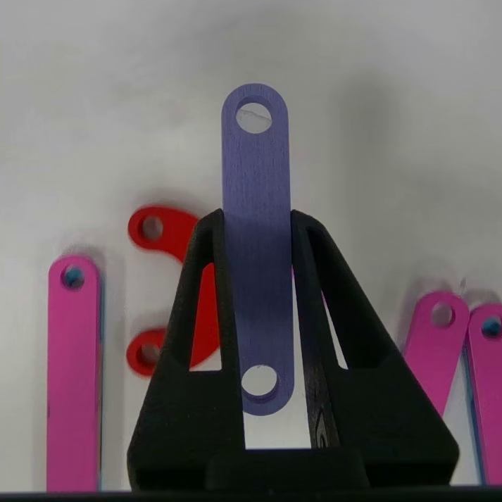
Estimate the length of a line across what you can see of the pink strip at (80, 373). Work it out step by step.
Real size ≈ 2.0 cm
Edges: (47, 373), (98, 374)
Size in pixels = sqrt((98 - 47)^2 + (374 - 373)^2) = 51 px
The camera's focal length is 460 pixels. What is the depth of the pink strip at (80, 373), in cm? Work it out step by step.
Distance from the camera = focal length * real size / size in pixels = 460 * 2.0 / 51 = 18.0 cm
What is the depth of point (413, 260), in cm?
18.2
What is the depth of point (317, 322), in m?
0.090
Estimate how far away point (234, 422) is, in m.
0.071
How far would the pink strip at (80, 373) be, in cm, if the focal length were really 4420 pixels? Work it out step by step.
Distance from the camera = focal length * real size / size in pixels = 4420 * 2.0 / 51 = 173.3 cm
